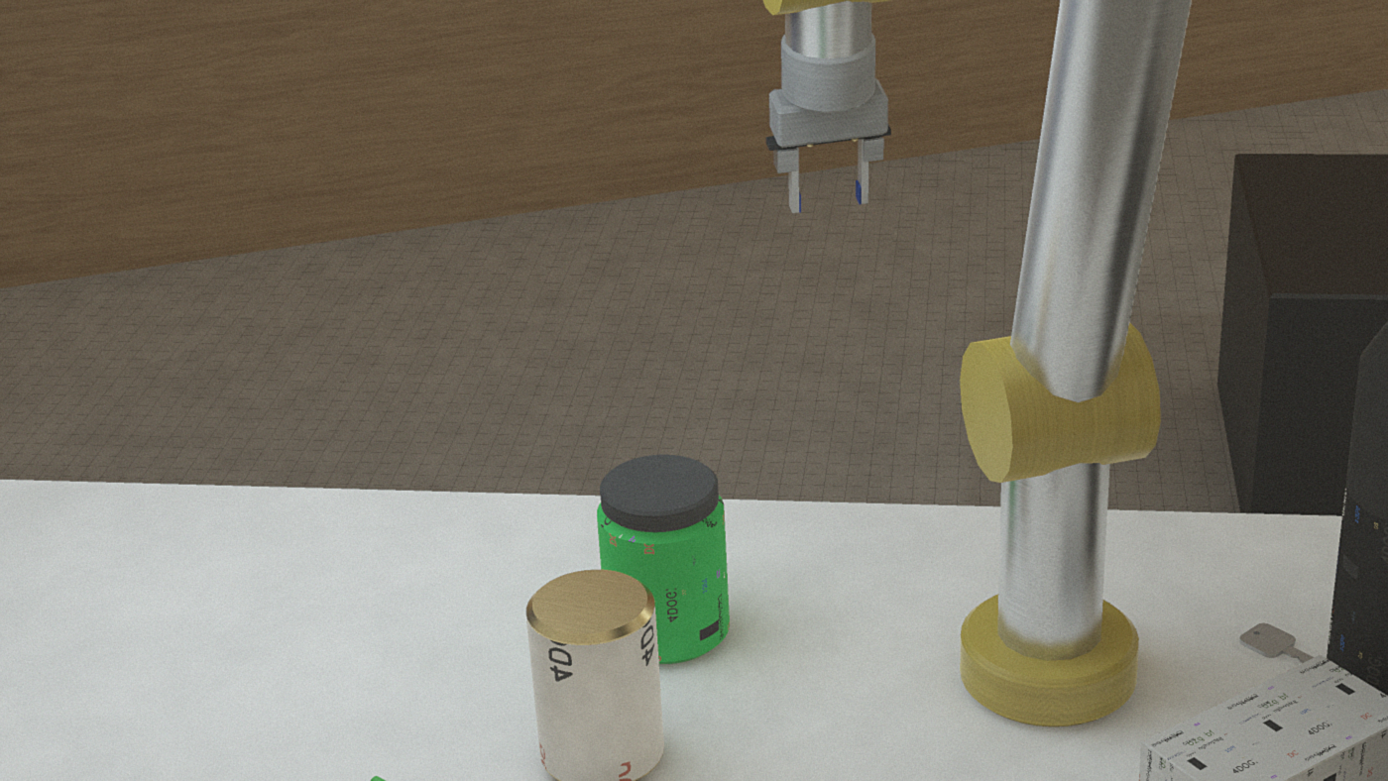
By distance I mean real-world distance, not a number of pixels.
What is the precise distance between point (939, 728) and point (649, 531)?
211 millimetres

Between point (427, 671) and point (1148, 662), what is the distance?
45.3cm

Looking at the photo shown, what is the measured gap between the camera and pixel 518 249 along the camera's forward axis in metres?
3.419

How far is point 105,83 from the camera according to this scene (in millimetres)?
3275

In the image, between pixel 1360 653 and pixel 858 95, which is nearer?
pixel 1360 653

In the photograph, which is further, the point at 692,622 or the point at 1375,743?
the point at 692,622

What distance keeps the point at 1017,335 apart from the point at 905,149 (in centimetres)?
252.8

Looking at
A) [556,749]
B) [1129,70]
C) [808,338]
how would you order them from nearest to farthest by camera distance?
[1129,70] → [556,749] → [808,338]

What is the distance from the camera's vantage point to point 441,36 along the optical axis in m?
3.376

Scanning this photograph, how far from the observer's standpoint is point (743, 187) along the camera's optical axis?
3.600 m

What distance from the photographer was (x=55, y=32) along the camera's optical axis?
126.81 inches

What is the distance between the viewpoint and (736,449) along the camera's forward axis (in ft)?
9.226

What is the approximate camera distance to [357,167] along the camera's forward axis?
135.39 inches

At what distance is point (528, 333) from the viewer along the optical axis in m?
3.147

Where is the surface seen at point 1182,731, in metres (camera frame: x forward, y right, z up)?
(1.151, 0.264, -0.185)

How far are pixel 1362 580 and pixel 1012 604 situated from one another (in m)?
0.201

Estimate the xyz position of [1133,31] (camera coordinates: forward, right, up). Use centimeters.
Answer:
(102.6, 21.2, 17.3)
